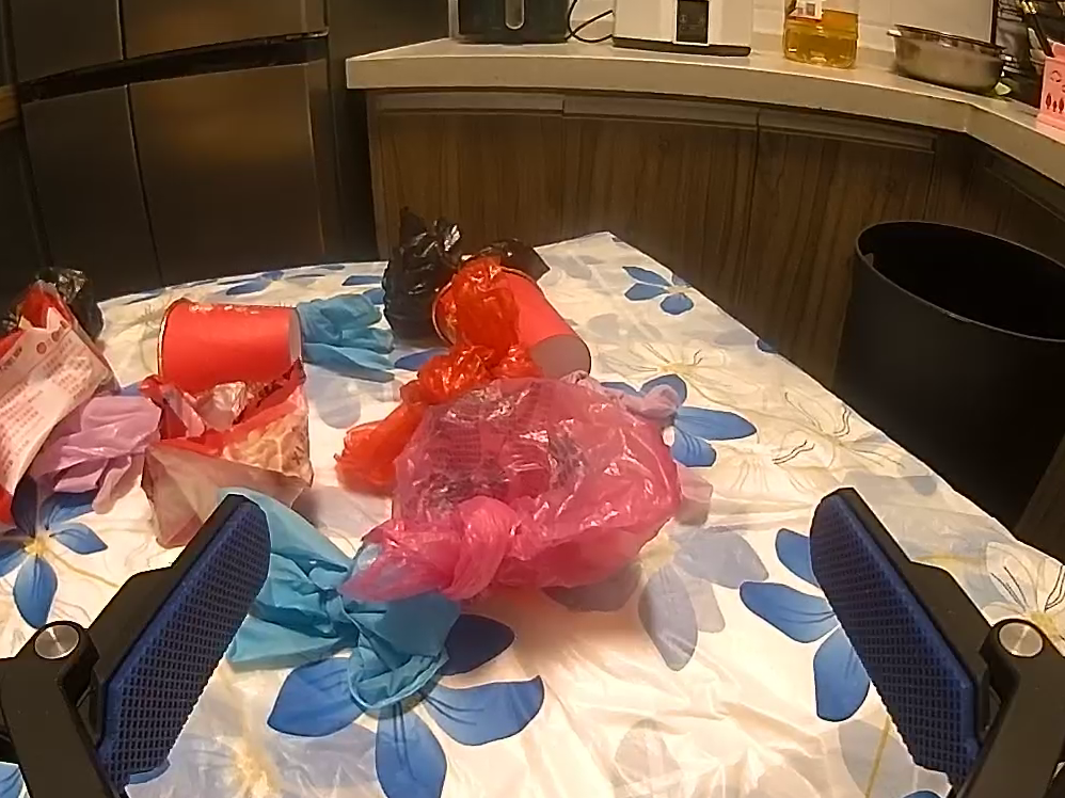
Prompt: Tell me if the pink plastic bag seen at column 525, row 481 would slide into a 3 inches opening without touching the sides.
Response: no

